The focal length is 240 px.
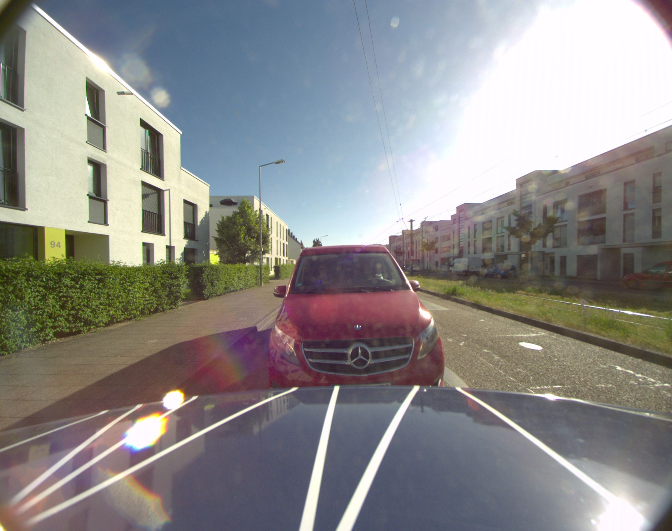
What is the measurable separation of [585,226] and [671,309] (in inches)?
892

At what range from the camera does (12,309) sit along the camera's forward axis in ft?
12.5

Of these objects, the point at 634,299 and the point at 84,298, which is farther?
the point at 634,299

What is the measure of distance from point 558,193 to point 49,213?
3961 centimetres

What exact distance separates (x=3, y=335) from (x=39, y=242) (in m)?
5.46

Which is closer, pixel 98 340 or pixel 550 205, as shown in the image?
pixel 98 340

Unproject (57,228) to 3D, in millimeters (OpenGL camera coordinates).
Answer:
(-8911, 1273, -7526)

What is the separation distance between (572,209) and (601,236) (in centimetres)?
414

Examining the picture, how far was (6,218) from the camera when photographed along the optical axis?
636 centimetres

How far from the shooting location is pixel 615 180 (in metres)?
21.3

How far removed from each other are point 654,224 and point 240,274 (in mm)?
31498

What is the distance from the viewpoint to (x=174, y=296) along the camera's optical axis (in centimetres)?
760

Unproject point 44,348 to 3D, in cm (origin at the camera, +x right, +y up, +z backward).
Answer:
(-560, -154, -451)

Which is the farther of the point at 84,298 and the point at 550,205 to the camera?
the point at 550,205

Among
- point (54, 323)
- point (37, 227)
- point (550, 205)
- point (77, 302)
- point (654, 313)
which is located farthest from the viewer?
point (550, 205)

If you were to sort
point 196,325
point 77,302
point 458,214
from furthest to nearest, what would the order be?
point 458,214, point 196,325, point 77,302

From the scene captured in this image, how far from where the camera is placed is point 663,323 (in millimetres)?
6156

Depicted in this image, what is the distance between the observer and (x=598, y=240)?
2280 centimetres

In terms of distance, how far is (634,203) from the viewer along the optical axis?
1988 centimetres

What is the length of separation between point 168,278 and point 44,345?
125 inches

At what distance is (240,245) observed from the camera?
63.2 feet

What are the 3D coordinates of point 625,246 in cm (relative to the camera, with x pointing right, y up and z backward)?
(2193, 165, -1794)

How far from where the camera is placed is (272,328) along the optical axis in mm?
2618
